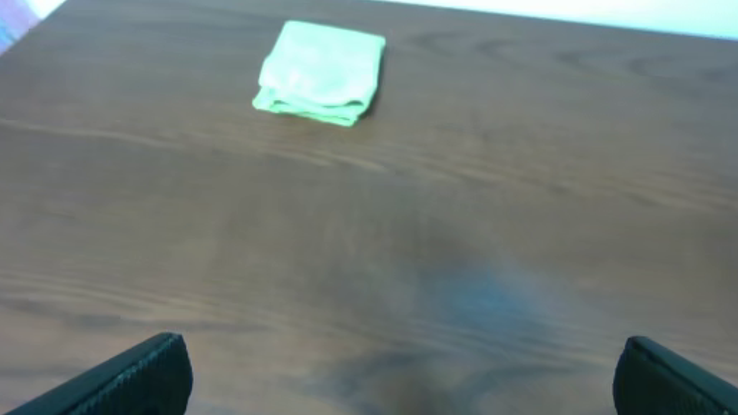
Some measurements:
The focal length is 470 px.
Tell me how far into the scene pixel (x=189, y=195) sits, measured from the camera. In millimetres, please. That's 465 mm.
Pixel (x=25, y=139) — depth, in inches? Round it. Estimated at 20 in.
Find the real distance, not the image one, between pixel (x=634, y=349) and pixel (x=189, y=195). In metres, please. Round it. ~0.44 m
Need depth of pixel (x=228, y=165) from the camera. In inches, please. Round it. That's 19 in.
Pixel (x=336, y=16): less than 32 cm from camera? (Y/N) N.
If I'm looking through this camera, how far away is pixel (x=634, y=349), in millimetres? Approximately 87 mm.
